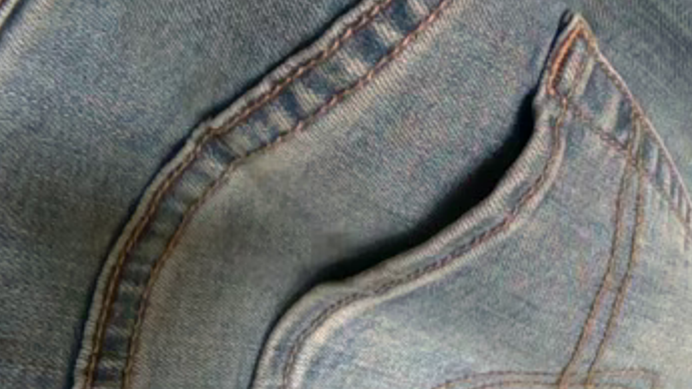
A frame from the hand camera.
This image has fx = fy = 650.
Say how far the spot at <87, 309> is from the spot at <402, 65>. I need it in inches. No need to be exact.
4
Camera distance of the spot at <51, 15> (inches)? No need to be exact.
5
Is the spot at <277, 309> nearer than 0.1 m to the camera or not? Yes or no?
No
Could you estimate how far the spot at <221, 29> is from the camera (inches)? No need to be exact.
6
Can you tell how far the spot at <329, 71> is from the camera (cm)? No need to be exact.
17
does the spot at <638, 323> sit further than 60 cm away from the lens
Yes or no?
No
